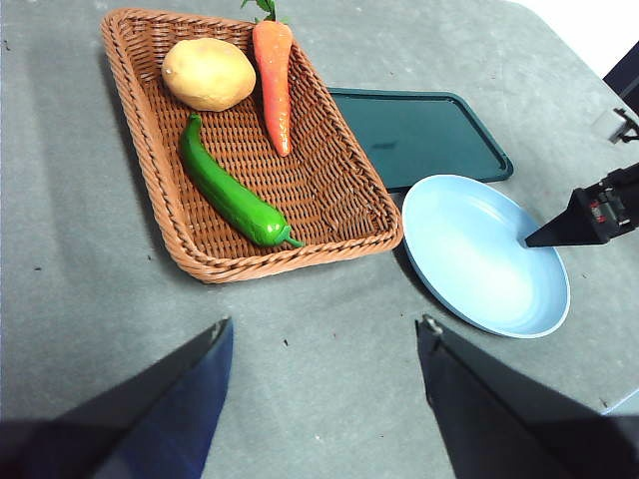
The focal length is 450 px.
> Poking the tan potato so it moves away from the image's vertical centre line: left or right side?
Right
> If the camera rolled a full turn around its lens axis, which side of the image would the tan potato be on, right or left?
Left
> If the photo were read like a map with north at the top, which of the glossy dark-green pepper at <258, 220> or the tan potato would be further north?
The tan potato
